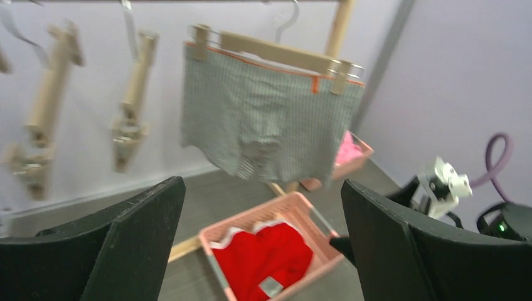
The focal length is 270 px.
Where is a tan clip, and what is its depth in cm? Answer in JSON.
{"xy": [340, 78], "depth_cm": 44.4}
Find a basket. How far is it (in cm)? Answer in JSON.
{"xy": [292, 205], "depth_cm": 76.7}
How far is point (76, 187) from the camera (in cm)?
72.0
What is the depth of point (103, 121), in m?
0.649
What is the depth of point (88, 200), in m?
0.730
